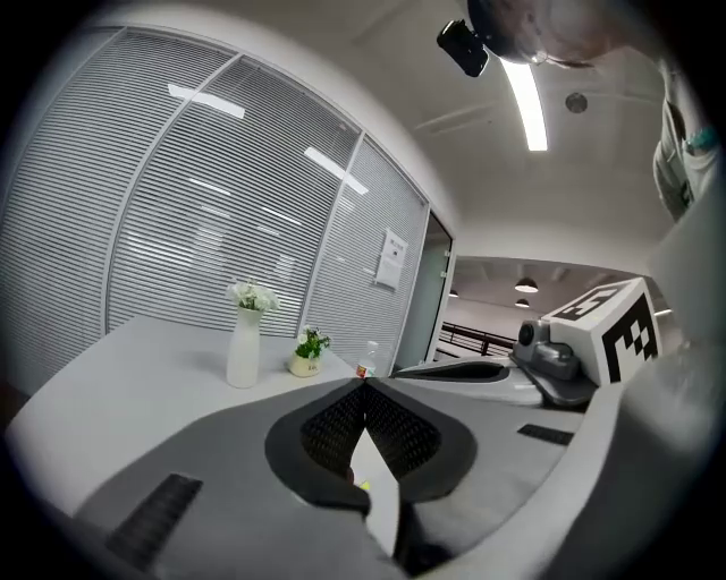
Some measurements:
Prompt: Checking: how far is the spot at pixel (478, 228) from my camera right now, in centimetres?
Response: 239.0 cm.

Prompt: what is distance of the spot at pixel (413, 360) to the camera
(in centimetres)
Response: 256.4 cm.

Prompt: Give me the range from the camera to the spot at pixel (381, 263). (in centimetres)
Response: 149.6 cm.

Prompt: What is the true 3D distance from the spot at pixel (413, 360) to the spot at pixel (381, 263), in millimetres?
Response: 1858 mm.

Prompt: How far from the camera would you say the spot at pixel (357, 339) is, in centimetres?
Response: 141.6 cm.

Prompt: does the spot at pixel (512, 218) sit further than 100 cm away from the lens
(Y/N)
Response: Y.

